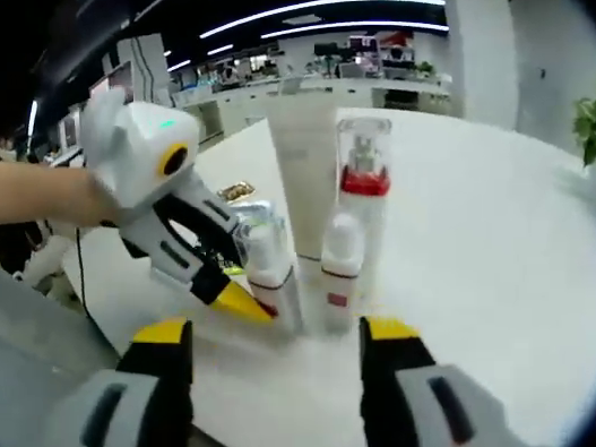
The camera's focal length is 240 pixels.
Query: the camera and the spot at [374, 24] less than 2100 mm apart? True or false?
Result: False.
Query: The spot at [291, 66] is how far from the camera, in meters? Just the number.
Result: 4.605
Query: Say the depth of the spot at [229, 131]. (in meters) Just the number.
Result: 2.819
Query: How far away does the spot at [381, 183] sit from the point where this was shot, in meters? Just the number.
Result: 0.162
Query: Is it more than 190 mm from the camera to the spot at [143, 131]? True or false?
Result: False.
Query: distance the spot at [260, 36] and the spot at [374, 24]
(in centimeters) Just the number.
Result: 261.3
